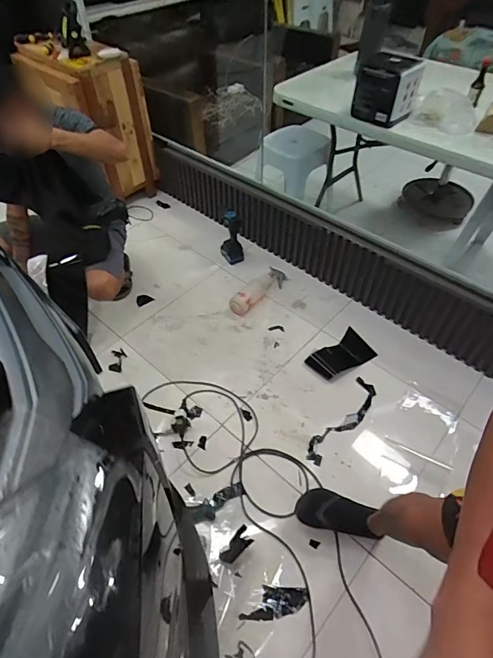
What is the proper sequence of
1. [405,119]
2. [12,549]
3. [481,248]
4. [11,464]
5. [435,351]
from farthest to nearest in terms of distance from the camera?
[481,248]
[435,351]
[405,119]
[11,464]
[12,549]

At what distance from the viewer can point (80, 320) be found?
156.6 cm

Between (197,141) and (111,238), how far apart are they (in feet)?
3.612

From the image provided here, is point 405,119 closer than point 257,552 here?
No

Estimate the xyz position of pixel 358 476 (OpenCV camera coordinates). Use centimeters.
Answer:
(35.9, 47.0, 130.4)

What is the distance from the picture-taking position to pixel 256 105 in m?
2.393

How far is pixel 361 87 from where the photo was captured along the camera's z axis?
1276mm

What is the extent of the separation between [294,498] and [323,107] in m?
1.332

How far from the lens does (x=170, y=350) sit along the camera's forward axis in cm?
161.5

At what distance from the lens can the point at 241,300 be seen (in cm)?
171.0

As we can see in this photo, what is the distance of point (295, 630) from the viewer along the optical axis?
3.476 feet

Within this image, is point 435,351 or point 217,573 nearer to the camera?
point 217,573

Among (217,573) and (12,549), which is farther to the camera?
(217,573)

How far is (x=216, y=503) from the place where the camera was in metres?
1.248

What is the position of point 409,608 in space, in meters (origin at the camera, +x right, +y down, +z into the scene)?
(0.431, 0.739, 1.081)

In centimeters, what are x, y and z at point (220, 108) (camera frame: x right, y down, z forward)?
(-14.2, -121.8, 224.8)

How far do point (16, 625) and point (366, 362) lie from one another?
143.1 centimetres

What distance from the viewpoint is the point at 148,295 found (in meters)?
1.854

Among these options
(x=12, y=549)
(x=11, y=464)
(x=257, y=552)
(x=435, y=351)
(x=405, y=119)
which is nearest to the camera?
(x=12, y=549)

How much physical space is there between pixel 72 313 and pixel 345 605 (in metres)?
1.308

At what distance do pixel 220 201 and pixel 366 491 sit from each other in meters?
1.467

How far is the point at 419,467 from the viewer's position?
4.301ft

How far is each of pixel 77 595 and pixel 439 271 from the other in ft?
4.916
